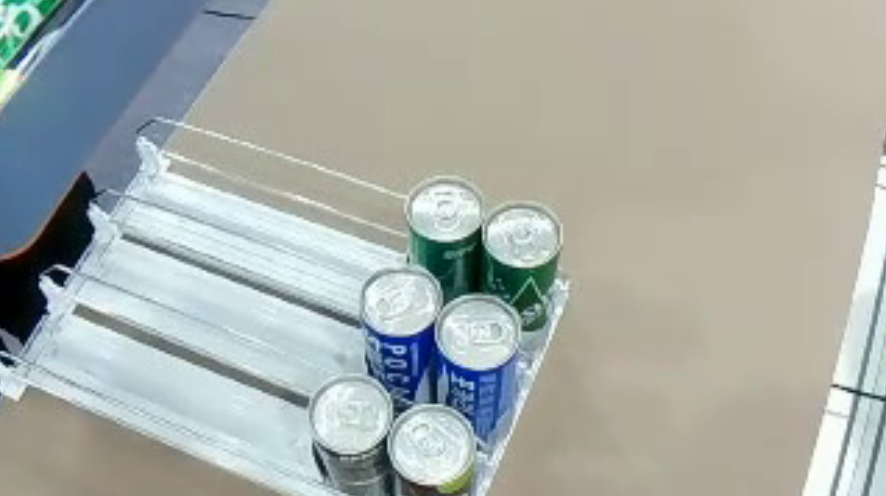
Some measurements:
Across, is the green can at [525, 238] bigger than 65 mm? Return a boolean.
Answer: False
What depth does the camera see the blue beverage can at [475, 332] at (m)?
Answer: About 0.599 m.
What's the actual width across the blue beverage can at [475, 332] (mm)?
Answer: About 45 mm.
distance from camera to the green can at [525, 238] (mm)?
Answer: About 631 mm.
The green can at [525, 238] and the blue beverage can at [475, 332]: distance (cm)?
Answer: About 7.6 cm.
